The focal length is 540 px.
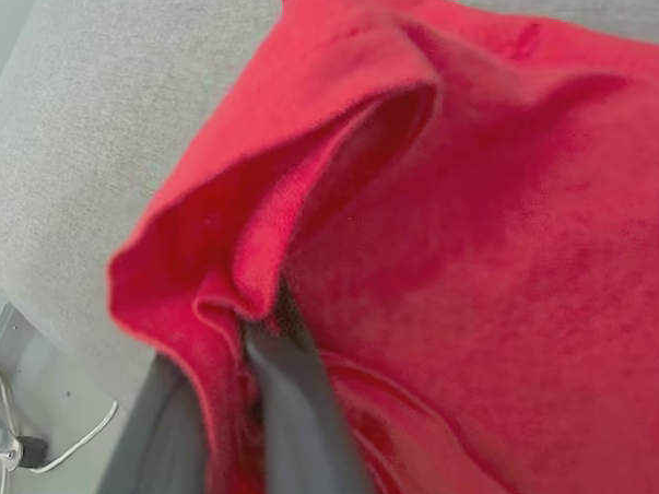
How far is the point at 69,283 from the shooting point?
0.317 metres

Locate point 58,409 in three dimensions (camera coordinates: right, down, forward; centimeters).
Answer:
(-48.7, 29.6, 89.4)

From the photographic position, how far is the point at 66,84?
0.379 meters

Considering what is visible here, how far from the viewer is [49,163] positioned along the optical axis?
36.2 centimetres

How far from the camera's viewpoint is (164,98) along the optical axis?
0.303 m

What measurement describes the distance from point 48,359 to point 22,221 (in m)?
0.700

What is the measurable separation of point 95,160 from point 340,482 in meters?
0.318

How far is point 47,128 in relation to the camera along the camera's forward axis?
1.243 feet

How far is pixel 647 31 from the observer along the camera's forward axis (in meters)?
0.176

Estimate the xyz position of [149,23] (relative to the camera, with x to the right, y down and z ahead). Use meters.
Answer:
(-0.119, -0.150, 0.338)

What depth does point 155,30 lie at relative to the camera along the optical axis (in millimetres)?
330

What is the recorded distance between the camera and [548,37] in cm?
17.7

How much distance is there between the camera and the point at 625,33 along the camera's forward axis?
17.9 cm

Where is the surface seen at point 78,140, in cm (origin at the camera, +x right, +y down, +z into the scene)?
(-17.4, -7.5, 34.6)
